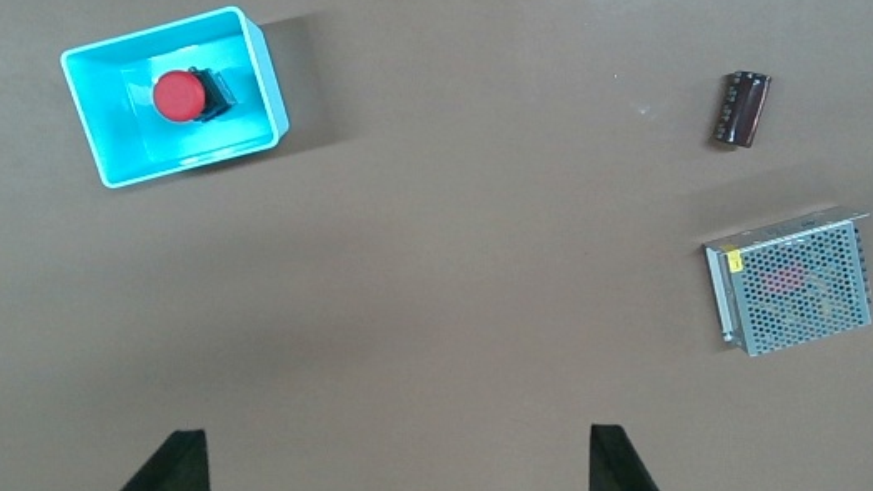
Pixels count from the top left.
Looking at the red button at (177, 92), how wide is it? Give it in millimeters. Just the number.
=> 38
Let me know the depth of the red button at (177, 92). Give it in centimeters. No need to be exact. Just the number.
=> 48
